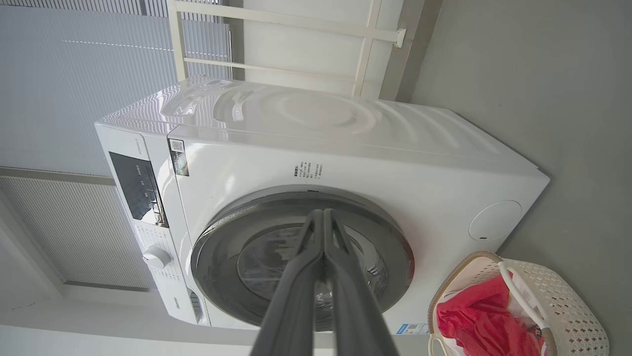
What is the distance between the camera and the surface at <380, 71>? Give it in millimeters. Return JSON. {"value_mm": 1123}
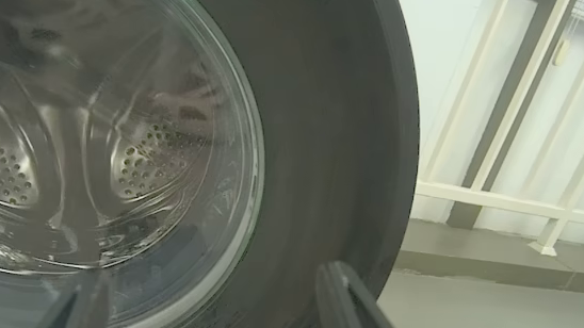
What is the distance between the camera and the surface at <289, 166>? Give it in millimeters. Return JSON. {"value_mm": 368}
